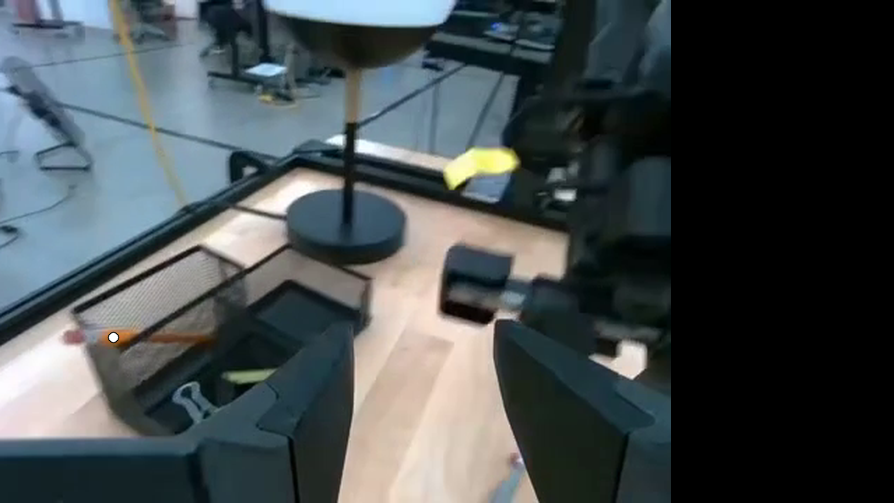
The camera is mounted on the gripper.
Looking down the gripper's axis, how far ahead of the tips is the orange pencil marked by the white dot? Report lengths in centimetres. 13.2 cm
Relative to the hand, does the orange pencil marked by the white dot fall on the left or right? Left
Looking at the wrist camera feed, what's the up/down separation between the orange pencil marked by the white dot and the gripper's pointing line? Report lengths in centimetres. Down: 7.8 cm
